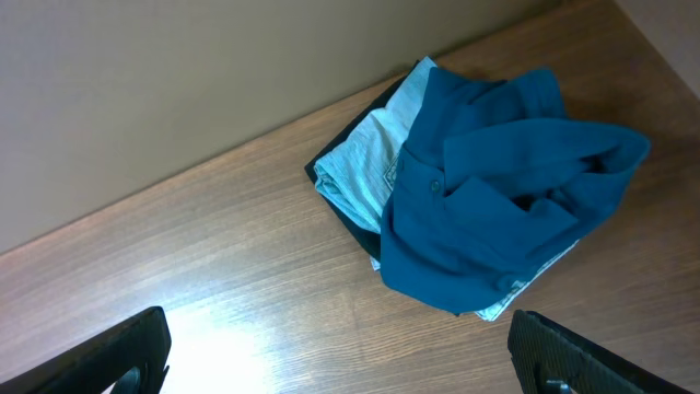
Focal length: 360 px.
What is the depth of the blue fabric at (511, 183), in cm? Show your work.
Real span ~ 24.8 cm
Endpoints: (463, 311), (553, 75)
Span in the image = sqrt((553 - 463)**2 + (311 - 75)**2) = 253 px
Depth = focal length * real span / span in the image = 360 * 24.8 / 253 = 35.3 cm
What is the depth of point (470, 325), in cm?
42.2
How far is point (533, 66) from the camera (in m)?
0.501
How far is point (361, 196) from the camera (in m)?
0.439
